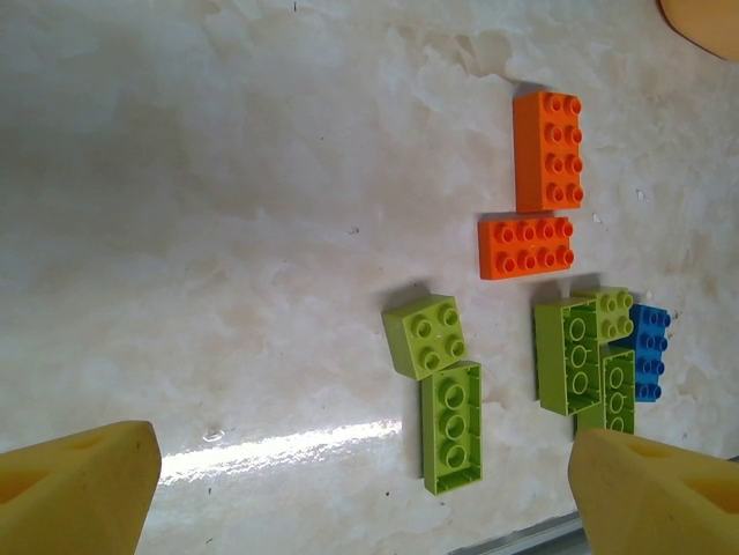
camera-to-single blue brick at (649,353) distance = 30 centimetres.
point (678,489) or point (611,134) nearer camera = Point (678,489).
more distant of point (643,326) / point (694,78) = Point (694,78).
